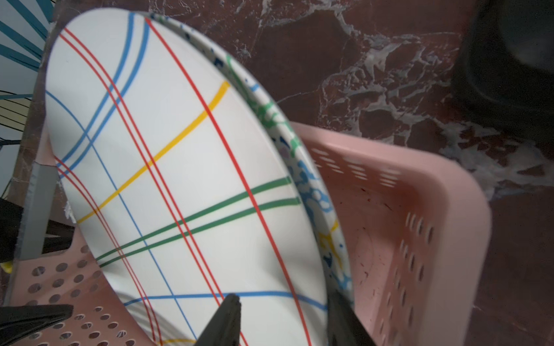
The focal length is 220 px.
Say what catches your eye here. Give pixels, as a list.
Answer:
- speckled plate (313, 189)

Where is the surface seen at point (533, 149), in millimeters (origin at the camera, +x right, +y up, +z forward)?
(142, 12, 120)

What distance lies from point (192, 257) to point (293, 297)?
7.3cm

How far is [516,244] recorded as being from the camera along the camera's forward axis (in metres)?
0.118

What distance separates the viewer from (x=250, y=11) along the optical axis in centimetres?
21.7

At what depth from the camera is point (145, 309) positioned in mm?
208

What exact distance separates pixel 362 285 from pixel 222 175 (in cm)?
11.6

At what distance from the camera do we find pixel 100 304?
0.227 m

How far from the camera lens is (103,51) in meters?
0.114

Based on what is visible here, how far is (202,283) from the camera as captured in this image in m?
0.145

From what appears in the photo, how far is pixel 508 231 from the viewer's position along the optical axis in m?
0.120

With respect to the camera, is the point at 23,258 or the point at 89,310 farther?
the point at 89,310

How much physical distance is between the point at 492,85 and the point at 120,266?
0.287 meters

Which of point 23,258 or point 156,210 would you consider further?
point 23,258

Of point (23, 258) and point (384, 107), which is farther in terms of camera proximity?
point (23, 258)

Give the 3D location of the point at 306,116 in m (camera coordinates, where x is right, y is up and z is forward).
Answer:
(0.024, 0.043, 0.181)

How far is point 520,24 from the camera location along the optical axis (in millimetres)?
75
